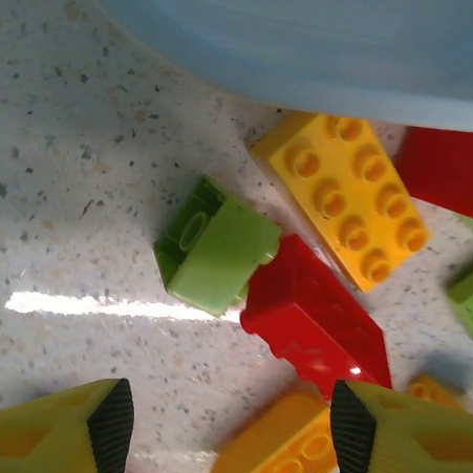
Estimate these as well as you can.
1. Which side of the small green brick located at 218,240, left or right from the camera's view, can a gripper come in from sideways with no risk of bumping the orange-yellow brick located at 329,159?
left
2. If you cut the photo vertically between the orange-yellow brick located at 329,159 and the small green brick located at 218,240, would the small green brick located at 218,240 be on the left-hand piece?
yes
